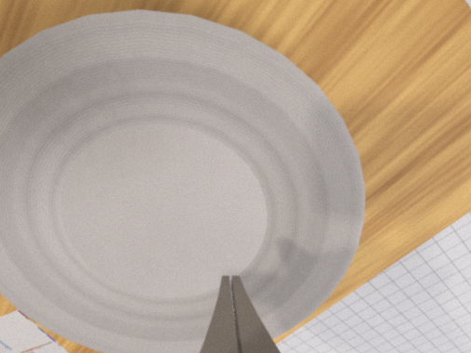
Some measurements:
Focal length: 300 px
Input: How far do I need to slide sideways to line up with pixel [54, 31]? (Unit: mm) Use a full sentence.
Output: The side-to-side move that centers the gripper on pixel [54, 31] is 60 mm to the left.
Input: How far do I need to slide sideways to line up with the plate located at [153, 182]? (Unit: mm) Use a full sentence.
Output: The side-to-side move that centers the gripper on the plate is 34 mm to the left.
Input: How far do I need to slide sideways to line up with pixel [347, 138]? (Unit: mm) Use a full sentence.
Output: The side-to-side move that centers the gripper on pixel [347, 138] is 51 mm to the right.
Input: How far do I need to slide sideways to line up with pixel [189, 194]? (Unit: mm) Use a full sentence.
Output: The side-to-side move that centers the gripper on pixel [189, 194] is 16 mm to the left.
